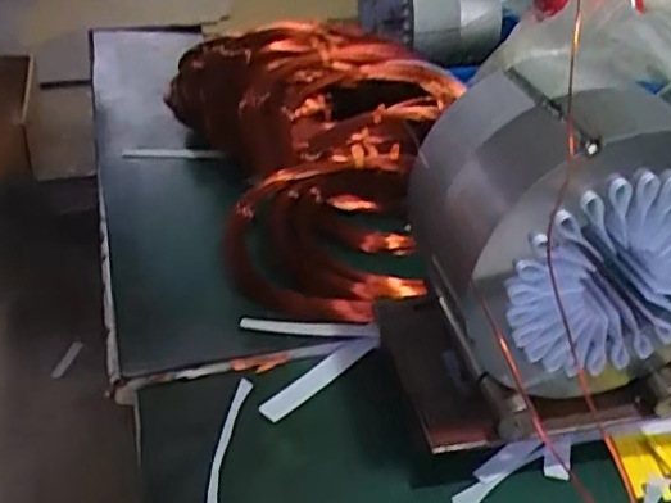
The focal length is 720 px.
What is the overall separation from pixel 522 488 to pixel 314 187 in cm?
28.6

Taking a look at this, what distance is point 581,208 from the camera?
0.320 meters

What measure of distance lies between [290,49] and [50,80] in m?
1.793

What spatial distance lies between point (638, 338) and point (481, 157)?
12.9 centimetres

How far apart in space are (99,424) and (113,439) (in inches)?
1.81

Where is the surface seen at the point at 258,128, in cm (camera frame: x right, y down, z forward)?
(-7.7, -12.2, 72.4)

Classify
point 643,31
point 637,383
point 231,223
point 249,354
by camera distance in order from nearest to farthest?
1. point 637,383
2. point 249,354
3. point 231,223
4. point 643,31

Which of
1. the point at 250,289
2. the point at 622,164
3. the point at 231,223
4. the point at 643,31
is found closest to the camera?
the point at 622,164

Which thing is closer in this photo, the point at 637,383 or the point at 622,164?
the point at 622,164

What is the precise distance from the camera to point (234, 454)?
0.408m

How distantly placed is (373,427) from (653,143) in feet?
0.747

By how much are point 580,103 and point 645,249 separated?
0.077m

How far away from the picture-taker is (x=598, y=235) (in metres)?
0.331

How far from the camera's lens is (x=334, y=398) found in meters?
0.454

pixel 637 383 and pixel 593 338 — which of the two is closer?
pixel 593 338

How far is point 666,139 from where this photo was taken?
0.316 m

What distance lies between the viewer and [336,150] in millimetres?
666

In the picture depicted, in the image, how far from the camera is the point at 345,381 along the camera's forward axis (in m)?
0.463

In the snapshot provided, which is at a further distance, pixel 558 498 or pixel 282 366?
pixel 282 366

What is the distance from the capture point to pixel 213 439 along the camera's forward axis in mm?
408

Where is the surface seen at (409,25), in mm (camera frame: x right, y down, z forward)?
(83, -253, 799)

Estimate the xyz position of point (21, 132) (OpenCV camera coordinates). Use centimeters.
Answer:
(-87.6, -33.1, 205.9)

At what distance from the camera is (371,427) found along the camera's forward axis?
43.2cm
